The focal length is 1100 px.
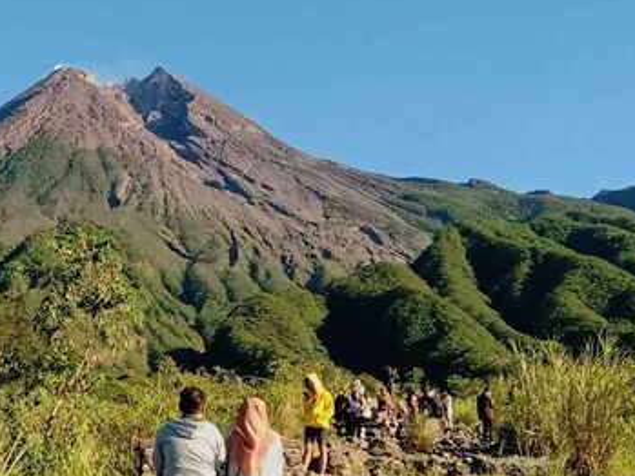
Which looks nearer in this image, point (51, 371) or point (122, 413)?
point (122, 413)

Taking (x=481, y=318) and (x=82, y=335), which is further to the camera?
(x=481, y=318)

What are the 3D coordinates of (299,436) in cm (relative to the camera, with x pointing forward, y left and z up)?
(1965, 35, -351)

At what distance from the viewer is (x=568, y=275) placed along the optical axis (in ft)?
263

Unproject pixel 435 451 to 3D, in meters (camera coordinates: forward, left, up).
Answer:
(19.39, -1.99, -3.66)

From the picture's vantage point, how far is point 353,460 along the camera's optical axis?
1672cm

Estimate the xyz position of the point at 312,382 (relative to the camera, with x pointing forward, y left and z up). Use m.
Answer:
(13.99, 0.09, -1.82)

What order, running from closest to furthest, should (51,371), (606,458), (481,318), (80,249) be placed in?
(606,458), (51,371), (80,249), (481,318)

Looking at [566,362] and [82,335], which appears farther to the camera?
[82,335]

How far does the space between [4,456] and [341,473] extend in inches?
278

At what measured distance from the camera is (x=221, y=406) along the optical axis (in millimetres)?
23051

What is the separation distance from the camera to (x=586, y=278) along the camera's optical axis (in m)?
79.4

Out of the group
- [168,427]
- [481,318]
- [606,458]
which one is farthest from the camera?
[481,318]

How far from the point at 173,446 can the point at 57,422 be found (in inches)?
331

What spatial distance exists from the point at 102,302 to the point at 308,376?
66.5ft

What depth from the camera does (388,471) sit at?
16052 mm

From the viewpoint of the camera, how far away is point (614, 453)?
14.6 meters

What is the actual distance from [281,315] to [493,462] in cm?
6447

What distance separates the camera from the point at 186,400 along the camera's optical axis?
7.87 meters

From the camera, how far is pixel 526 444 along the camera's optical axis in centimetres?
1673

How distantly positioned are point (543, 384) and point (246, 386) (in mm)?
18006

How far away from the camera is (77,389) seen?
78.5 feet

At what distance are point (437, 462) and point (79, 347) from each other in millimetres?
16732
